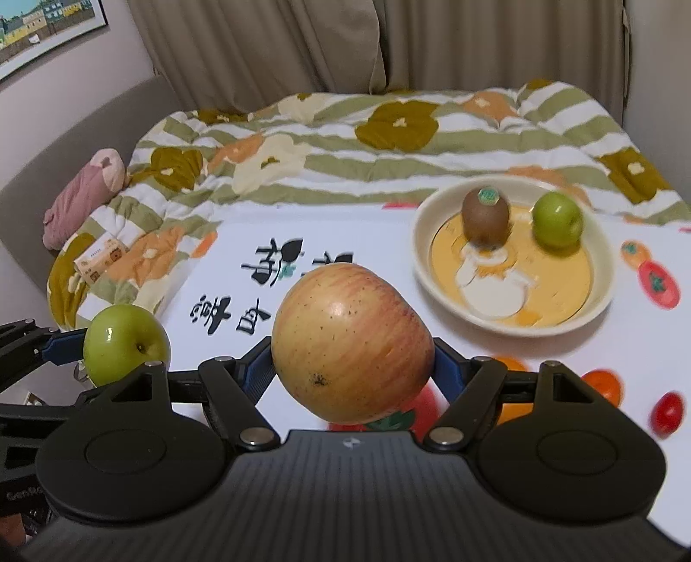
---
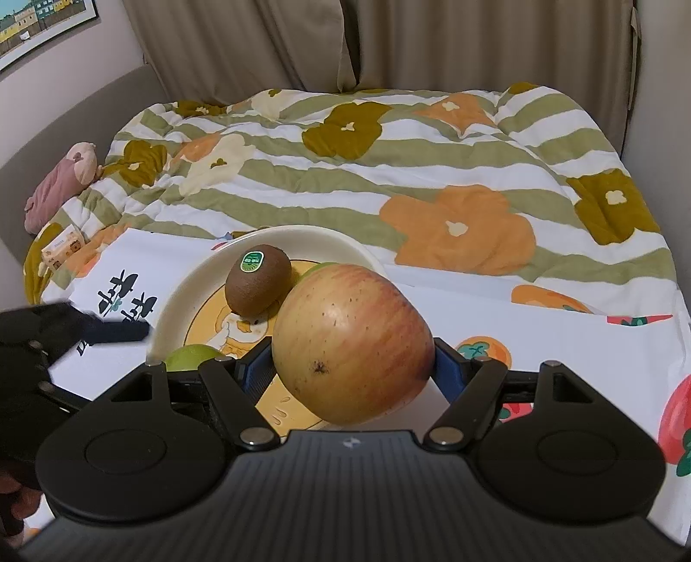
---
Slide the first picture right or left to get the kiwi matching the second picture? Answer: left
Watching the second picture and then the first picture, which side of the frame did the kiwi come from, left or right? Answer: left
